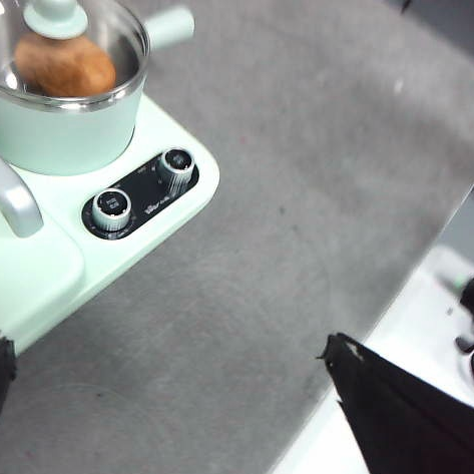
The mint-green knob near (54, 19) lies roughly 32.1 centimetres from the fingertips.
